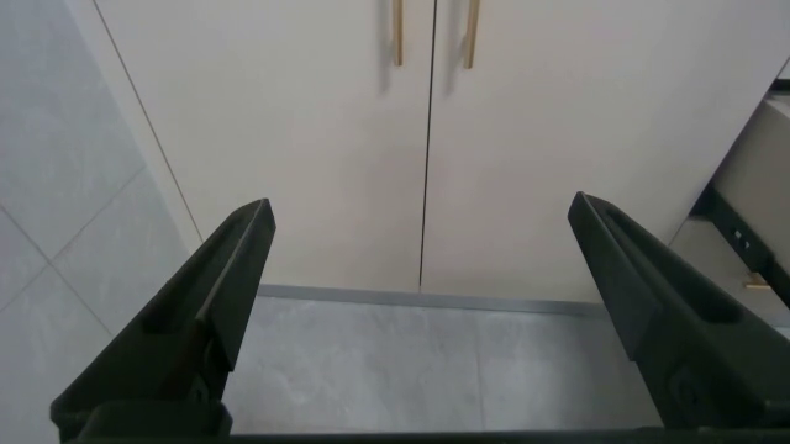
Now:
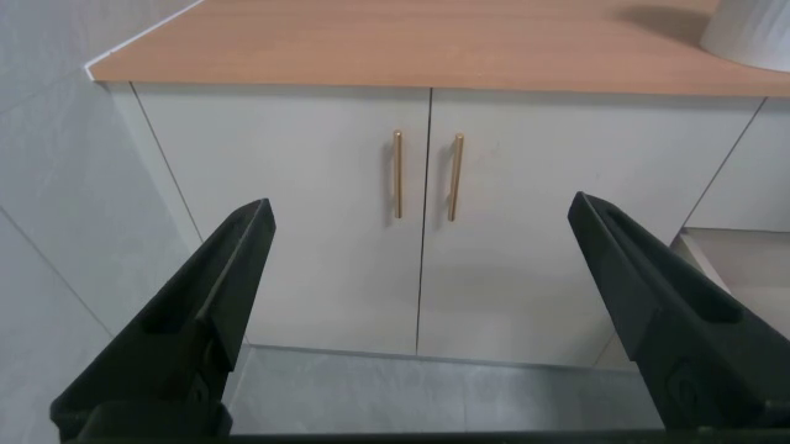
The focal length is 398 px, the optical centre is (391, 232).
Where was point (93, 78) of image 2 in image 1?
out of view
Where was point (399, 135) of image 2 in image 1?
out of view
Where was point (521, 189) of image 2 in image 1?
[561, 22]
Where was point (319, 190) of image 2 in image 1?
[295, 33]
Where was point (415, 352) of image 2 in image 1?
[418, 288]
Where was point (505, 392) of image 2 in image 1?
[525, 341]
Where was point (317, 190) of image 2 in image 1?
[294, 33]
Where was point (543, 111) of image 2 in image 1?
out of view
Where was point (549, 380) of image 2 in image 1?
[575, 328]
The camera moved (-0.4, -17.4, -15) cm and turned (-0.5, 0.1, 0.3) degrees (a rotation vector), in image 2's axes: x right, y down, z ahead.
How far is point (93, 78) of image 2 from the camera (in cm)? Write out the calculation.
In image 1: out of view, so can't triangulate
Depth ≈ 49.8 cm
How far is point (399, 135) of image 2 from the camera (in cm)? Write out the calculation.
In image 1: out of view, so can't triangulate
Depth ≈ 51.0 cm
